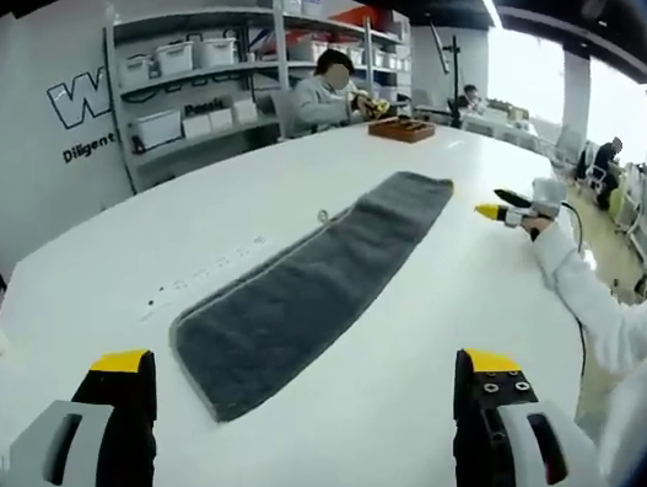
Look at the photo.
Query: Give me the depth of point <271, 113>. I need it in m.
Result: Roughly 2.58 metres
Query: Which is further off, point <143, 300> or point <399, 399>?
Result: Point <143, 300>
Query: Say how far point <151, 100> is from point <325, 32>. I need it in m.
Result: Roughly 2.58 metres
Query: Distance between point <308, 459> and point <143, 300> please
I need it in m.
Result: Roughly 0.34 metres
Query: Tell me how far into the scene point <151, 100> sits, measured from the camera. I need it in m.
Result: Roughly 1.75 metres
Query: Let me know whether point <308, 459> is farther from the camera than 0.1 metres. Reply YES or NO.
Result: YES
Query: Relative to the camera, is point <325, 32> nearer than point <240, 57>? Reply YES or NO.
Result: NO
